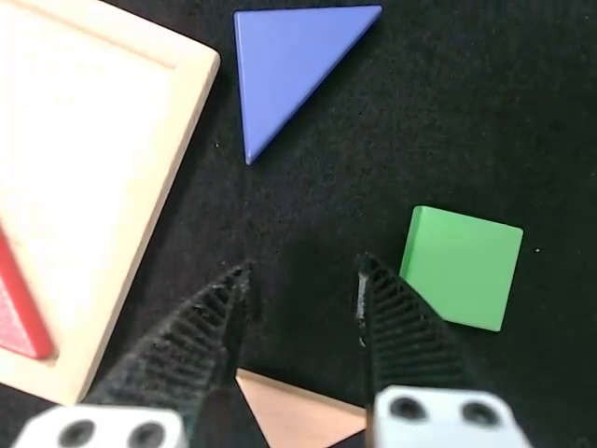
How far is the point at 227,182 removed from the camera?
0.144m

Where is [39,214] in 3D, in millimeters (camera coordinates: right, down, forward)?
(-84, -1, 141)

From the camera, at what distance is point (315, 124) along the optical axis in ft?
0.477

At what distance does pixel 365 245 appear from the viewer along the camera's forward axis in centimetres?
14.6

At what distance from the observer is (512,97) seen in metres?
0.148

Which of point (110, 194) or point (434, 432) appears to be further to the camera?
point (110, 194)

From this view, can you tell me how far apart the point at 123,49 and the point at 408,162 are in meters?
0.103

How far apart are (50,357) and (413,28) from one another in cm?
16.5

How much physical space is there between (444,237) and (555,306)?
4.9cm

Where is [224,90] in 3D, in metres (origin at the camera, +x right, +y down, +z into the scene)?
(-0.023, -0.043, 0.144)

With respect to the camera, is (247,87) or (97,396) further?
(247,87)

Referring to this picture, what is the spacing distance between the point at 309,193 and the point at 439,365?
0.073 meters

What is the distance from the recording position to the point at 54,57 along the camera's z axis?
14.1 cm

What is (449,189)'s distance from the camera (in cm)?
14.7

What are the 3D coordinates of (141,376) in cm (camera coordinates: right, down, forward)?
(-3.1, 3.2, 8.6)

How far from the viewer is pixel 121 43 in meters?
0.140

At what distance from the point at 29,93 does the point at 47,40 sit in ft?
0.061

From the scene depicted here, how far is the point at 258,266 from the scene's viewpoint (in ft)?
0.474

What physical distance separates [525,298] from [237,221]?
0.340 ft

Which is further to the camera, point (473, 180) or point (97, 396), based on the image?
point (473, 180)

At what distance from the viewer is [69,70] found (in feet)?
0.464
